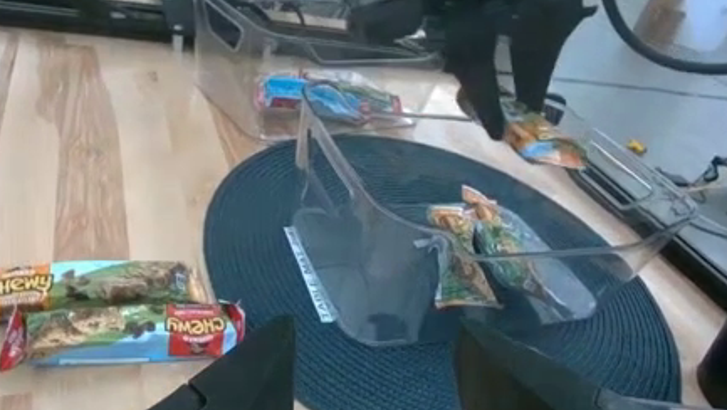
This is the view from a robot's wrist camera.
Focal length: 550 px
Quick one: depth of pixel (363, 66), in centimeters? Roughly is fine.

56 cm

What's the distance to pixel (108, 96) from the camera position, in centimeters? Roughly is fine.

52 cm

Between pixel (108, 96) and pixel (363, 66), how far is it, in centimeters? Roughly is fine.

25 cm

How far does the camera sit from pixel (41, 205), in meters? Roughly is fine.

0.37 m

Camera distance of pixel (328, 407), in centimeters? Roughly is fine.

30 cm

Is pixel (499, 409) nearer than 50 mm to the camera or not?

no

